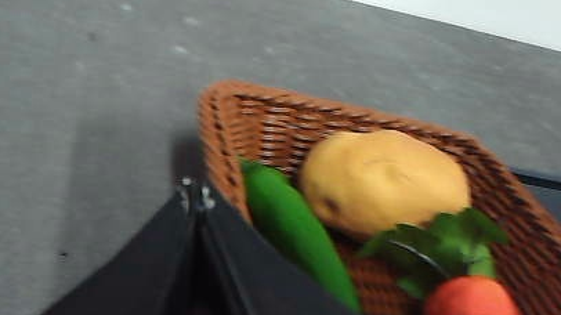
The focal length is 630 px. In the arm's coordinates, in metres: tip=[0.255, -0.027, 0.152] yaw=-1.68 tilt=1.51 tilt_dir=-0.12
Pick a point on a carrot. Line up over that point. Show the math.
Carrot: pixel (473, 299)
Where the gripper would land: below the image
Offset right in the image ≈ 0.155 m
Offset up in the image ≈ 0.108 m
Image right, in the arm's axes = (cos(yaw), sin(yaw)) = (cos(-1.68), sin(-1.68)) = (-0.109, -0.994)
Image up, in the arm's axes = (-sin(yaw), cos(yaw)) = (0.994, -0.109)
Move = offset right × image right + offset up × image up = 0.155 × (-0.109, -0.994) + 0.108 × (0.994, -0.109) = (0.090, -0.166) m
New position = tip + move = (0.255, -0.027) + (0.090, -0.166) = (0.345, -0.193) m
Length of the move = √(0.090² + (-0.166)²) = 0.189 m
Lined up before moving (within 0.02 m)? 0.189 ≥ 0.02, so no
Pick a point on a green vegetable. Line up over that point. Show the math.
Green vegetable: pixel (297, 228)
Where the gripper would land: below the image
Offset right in the image ≈ 0.079 m
Offset up in the image ≈ 0.139 m
Image right, in the arm's axes = (cos(yaw), sin(yaw)) = (cos(-1.68), sin(-1.68)) = (-0.109, -0.994)
Image up, in the arm's axes = (-sin(yaw), cos(yaw)) = (0.994, -0.109)
Move = offset right × image right + offset up × image up = 0.079 × (-0.109, -0.994) + 0.139 × (0.994, -0.109) = (0.130, -0.094) m
New position = tip + move = (0.255, -0.027) + (0.130, -0.094) = (0.385, -0.121) m
Length of the move = √(0.130² + (-0.094)²) = 0.160 m
Lined up before moving (within 0.02 m)? 0.160 ≥ 0.02, so no
